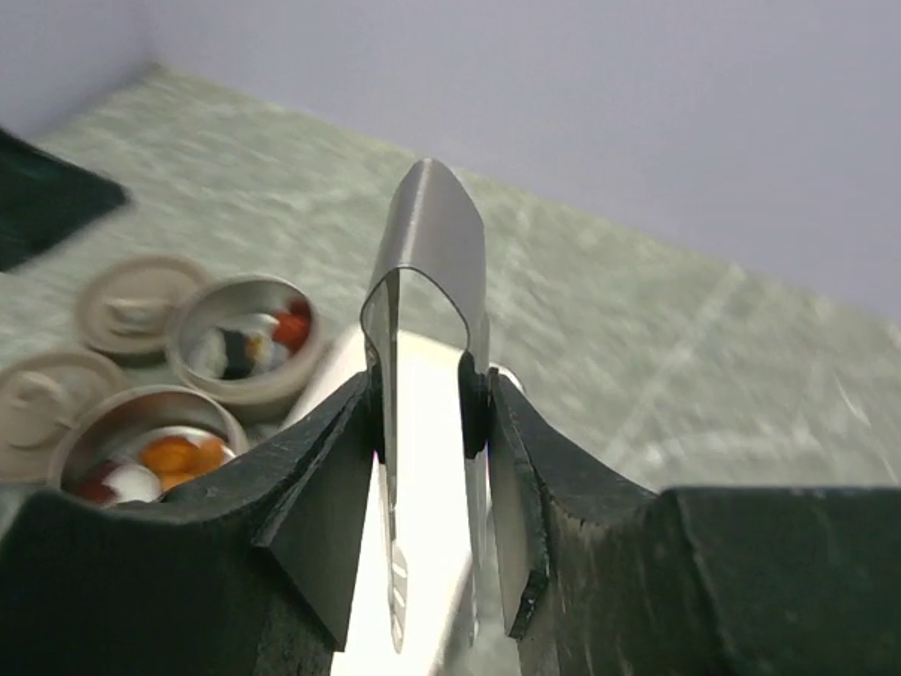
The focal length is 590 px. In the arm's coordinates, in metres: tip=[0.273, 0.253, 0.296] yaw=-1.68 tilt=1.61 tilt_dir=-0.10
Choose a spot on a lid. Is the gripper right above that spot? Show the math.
Lid: at (126, 306)
Going straight down, the gripper lands at: (409, 645)
Offset right in the image ≈ -0.245 m
Offset up in the image ≈ 0.236 m
Image right, in the arm's axes = (cos(yaw), sin(yaw)) = (cos(-1.68), sin(-1.68)) = (-0.109, -0.994)
Image up, in the arm's axes = (-sin(yaw), cos(yaw)) = (0.994, -0.109)
Move = offset right · image right + offset up · image up = -0.245 · (-0.109, -0.994) + 0.236 · (0.994, -0.109) = (0.261, 0.218) m
New position = tip + move = (0.273, 0.253) + (0.261, 0.218) = (0.534, 0.471) m
Distance to move = √(0.261² + 0.218²) = 0.340 m
Lined up (within 0.02 m)? 0.340 ≥ 0.02, so no
